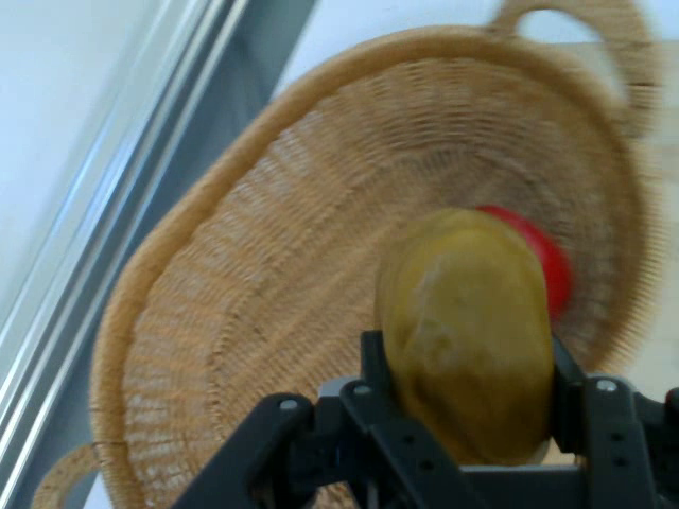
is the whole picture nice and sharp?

no, it's a bit soft and blurry, especially around the far side of the basket.

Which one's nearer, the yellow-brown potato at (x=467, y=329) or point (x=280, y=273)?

The yellow-brown potato at (x=467, y=329) is the nearer one.

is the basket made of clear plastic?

no, the basket is woven, like wicker.

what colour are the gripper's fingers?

black

